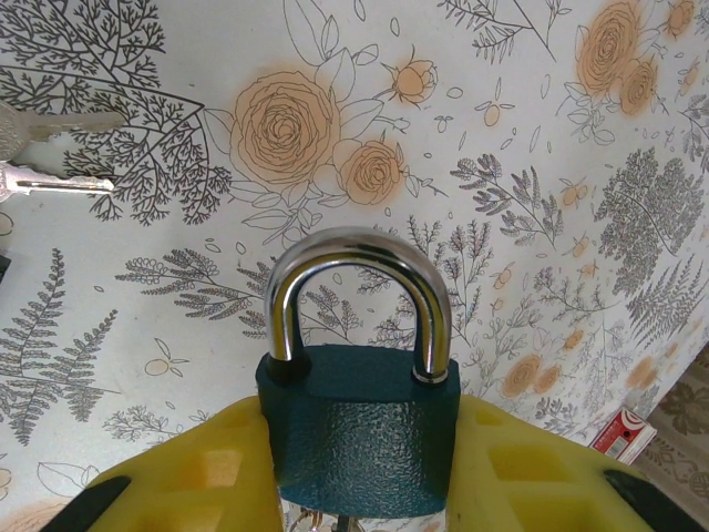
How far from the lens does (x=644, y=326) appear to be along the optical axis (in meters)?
0.40

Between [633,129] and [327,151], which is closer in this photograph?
[327,151]

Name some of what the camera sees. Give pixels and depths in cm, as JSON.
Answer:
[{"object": "padlock", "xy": [360, 432], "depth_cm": 7.9}]

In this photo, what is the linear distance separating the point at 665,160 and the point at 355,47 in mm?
249

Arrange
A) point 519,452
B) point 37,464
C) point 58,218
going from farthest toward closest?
1. point 37,464
2. point 58,218
3. point 519,452

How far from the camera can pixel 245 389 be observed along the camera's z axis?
0.20 m

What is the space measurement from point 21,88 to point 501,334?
0.27m

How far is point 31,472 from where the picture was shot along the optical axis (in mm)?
162

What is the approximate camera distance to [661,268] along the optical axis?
14.31 inches

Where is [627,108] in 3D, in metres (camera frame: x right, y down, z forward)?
(0.153, -0.090, 0.242)

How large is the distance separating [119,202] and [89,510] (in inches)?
4.08

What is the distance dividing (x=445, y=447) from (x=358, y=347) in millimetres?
28

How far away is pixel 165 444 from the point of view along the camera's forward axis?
0.241 ft

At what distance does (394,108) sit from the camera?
0.17 m

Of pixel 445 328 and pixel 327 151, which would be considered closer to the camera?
pixel 445 328

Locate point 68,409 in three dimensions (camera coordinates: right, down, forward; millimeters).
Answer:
(-107, 53, 158)

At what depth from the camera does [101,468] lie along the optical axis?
0.18 m

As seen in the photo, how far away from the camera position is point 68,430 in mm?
162
